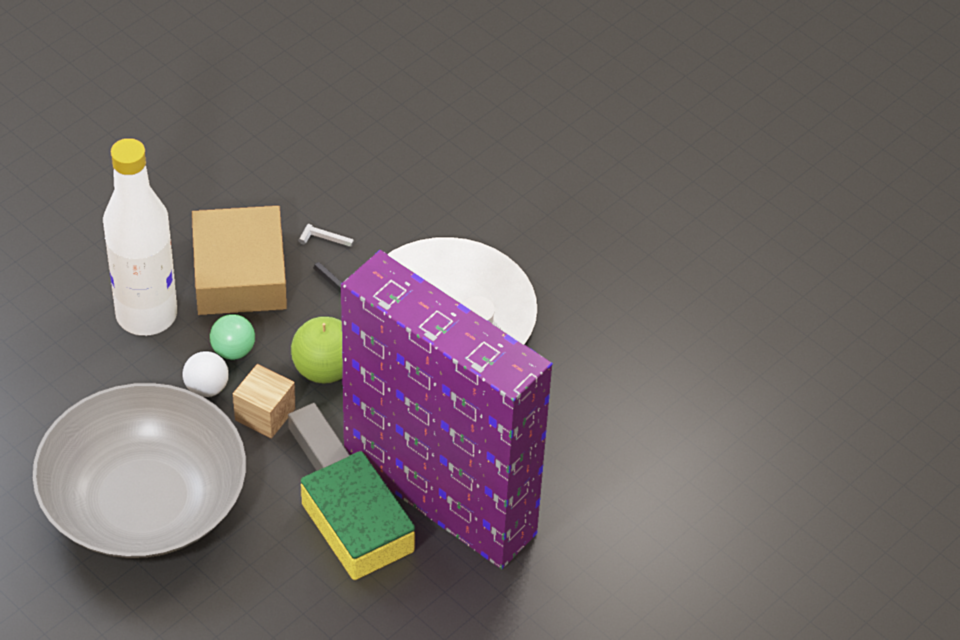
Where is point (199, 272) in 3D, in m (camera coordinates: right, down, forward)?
(-0.273, -0.046, 2.399)

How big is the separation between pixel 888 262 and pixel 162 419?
747 mm

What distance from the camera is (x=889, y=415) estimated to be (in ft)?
7.770

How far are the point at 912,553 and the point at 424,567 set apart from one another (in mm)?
449

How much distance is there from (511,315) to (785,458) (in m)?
0.303

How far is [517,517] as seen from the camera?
7.228ft

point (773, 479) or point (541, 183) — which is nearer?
point (773, 479)

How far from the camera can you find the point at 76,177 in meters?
2.527

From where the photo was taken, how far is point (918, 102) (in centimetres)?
263.3

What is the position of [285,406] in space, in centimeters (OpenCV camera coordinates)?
(-18.3, 8.1, 232.5)

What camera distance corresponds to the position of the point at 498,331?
208.9cm

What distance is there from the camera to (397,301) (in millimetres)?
2106

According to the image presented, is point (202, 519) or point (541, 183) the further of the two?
point (541, 183)

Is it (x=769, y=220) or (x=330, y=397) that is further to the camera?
(x=769, y=220)

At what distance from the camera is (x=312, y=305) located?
243.1 cm

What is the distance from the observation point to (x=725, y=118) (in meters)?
2.609

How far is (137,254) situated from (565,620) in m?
0.525

